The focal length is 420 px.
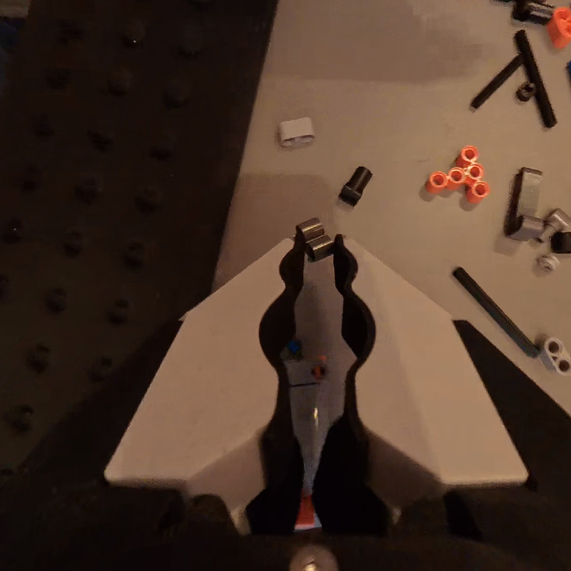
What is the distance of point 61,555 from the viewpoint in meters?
0.057

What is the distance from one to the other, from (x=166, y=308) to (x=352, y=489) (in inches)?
3.93

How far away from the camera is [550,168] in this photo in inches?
6.96

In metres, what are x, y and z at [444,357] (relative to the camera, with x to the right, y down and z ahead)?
(0.032, 0.014, 0.083)

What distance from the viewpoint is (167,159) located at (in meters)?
0.168

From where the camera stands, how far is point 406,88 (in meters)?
0.186

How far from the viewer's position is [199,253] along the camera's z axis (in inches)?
6.67

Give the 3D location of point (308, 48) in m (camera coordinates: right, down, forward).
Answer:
(0.011, -0.109, 0.191)

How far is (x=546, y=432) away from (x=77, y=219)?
0.165 meters

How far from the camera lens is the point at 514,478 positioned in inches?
2.42

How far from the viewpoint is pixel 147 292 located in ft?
0.531

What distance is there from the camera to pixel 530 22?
7.32 inches

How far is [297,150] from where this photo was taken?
18.6cm

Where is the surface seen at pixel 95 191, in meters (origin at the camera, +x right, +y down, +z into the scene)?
(-0.072, -0.036, 0.168)
